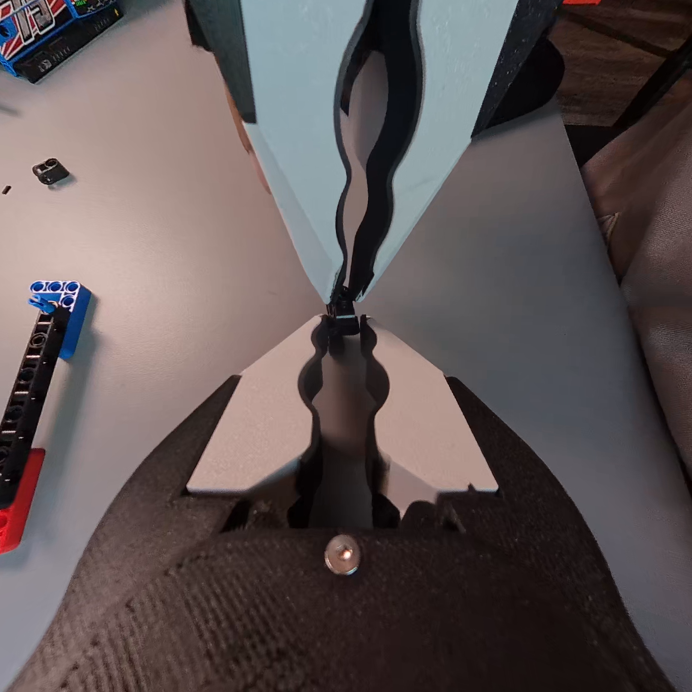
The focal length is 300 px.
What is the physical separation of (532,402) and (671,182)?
13.6cm

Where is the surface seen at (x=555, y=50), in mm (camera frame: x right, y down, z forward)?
(164, -232, 238)

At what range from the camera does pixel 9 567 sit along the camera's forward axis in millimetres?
118

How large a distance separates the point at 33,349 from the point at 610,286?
1.013 ft

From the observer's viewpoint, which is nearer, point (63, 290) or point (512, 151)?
point (63, 290)

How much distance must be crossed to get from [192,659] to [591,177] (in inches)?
13.10

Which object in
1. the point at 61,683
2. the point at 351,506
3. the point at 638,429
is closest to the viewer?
the point at 61,683

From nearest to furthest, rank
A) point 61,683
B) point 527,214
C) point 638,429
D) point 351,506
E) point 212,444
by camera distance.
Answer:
point 61,683 < point 212,444 < point 351,506 < point 638,429 < point 527,214

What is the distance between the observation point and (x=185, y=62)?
0.23 m

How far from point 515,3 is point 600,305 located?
169mm

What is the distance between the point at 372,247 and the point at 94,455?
15.0 centimetres

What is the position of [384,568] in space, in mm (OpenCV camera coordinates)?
(6, 36, 48)

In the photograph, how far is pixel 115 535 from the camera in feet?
0.18

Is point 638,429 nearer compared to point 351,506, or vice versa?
point 351,506

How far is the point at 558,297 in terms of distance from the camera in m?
0.18

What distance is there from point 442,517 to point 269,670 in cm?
3.9

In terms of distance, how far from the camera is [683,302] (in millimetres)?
154

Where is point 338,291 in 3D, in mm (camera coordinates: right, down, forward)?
(-3, -21, 115)

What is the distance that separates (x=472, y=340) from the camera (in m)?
0.17

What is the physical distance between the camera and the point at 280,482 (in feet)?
0.22

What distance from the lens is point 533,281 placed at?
0.18m

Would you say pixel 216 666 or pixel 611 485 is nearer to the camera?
pixel 216 666

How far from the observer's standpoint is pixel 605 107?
1.39 meters
